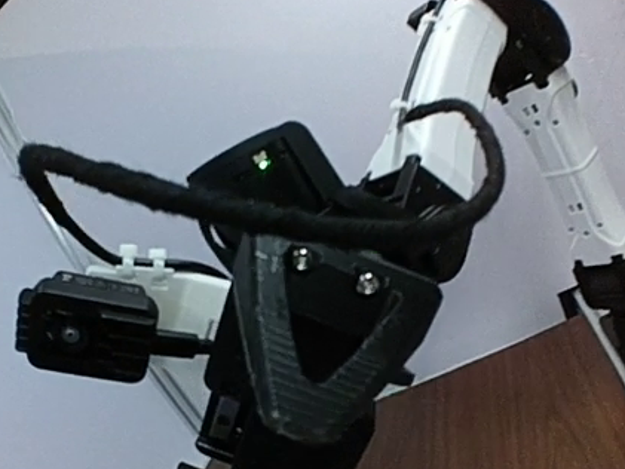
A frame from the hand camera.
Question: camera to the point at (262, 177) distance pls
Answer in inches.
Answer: 9.5 in

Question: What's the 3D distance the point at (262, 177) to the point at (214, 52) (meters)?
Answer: 0.558 m

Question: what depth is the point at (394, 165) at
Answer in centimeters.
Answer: 30.8 cm

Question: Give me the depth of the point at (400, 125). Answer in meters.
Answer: 0.331 m

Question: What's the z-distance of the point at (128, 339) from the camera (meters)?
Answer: 0.171 m

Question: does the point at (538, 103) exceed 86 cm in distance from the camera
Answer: no

